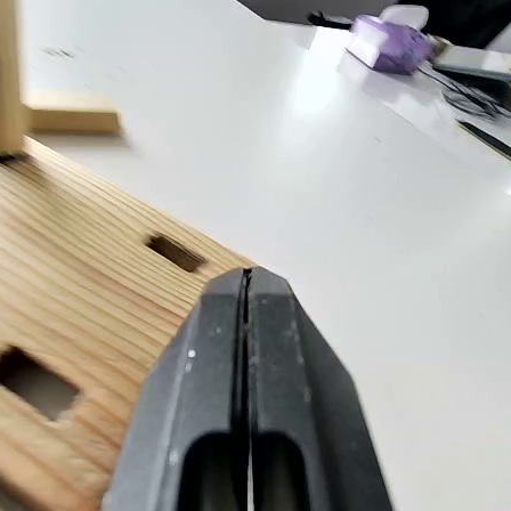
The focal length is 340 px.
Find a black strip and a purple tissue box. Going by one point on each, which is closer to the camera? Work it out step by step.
Black strip: at (486, 137), depth ≈ 51.9 cm
Purple tissue box: at (389, 48), depth ≈ 60.7 cm
Comparison: 51.9 < 60.7
Closer: black strip
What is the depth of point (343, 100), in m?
0.471
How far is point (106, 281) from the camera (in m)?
0.162
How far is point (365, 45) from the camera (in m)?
0.628
